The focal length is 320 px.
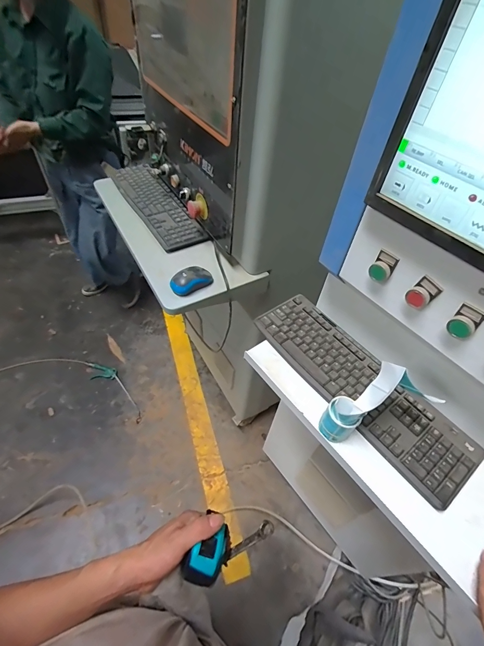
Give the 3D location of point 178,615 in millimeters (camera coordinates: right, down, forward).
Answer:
(-82, 376, 418)

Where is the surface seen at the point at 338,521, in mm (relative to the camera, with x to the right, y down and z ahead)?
(330, 677, 1109)

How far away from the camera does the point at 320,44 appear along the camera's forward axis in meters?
0.484

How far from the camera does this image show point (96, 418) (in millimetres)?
1617

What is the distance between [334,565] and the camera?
1.252 m

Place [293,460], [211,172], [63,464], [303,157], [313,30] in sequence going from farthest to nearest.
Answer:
[63,464] > [293,460] > [211,172] > [303,157] > [313,30]

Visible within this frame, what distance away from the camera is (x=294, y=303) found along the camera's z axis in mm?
719

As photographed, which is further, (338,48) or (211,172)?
(211,172)

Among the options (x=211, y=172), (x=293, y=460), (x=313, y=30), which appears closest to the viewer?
(x=313, y=30)

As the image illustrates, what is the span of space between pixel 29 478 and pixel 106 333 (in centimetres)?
84.7

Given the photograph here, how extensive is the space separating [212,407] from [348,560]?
34.17 inches

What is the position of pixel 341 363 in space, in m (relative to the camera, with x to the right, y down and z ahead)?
(0.190, 0.078, 0.621)

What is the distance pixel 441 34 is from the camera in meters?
0.310

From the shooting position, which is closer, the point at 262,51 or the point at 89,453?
the point at 262,51

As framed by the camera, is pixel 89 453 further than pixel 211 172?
Yes

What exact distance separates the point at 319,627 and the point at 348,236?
1317mm

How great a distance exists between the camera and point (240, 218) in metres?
0.687

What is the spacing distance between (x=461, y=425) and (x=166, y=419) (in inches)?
53.43

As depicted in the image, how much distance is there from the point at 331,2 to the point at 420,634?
5.784 feet

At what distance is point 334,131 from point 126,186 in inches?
25.66

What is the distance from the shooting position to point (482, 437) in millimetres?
540

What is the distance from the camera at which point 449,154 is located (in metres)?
0.348

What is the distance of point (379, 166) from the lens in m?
0.406
